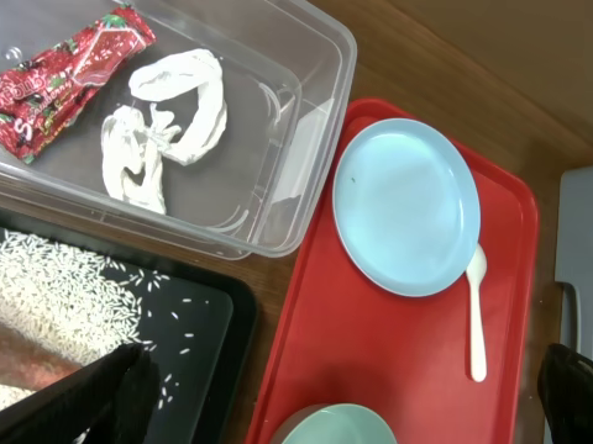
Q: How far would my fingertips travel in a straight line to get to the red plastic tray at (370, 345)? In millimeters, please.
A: 305 mm
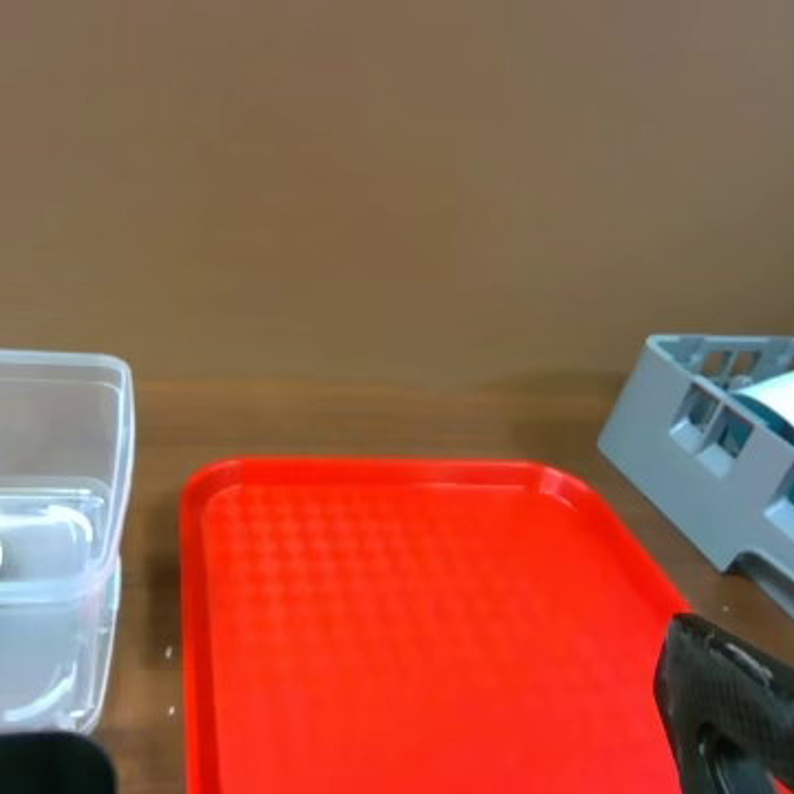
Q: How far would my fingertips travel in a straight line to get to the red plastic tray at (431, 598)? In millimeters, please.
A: 344 mm
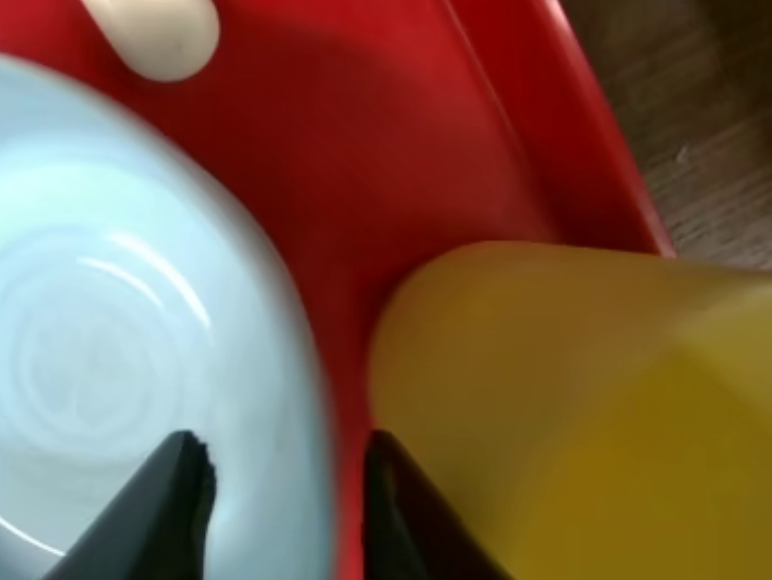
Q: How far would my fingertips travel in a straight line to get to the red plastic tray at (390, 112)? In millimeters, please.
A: 87 mm
